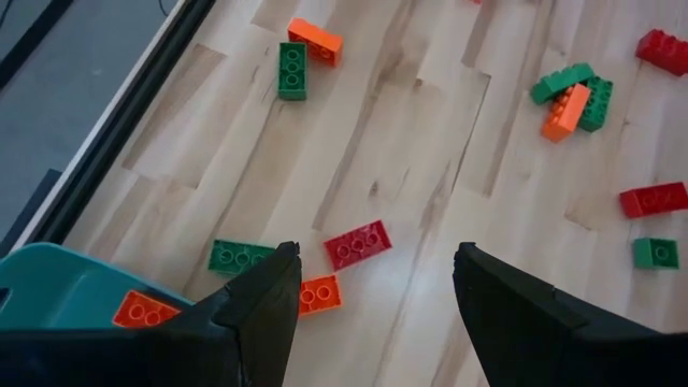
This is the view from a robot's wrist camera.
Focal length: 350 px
Prompt: how much behind the spot at <97, 319> is the spot at <17, 69>
Measure in centimeters. Digits only.
Response: 94.9

Prompt: What distance is the spot at <252, 314> from the camera at (centimeters)? Digits only.
Response: 6.4

Prompt: Between the spot at <233, 244> and the spot at <252, 314>, what's the distance (centimeters)? Digits only.
Response: 30.1

Prompt: How far off is the spot at <287, 154> from the spot at <17, 69> (centimeters)? Digits only.
Response: 152.2

Prompt: Okay, the spot at <94, 54> versus the spot at <215, 66>: which one's closer to the camera?
Response: spot at <215, 66>

Prompt: From the camera, how far is the spot at <287, 154> (centimeters)? Digits only.
Response: 39.7

Prompt: What is the distance between the camera and the spot at <233, 244> (centimeters)? Digits only.
Response: 34.8

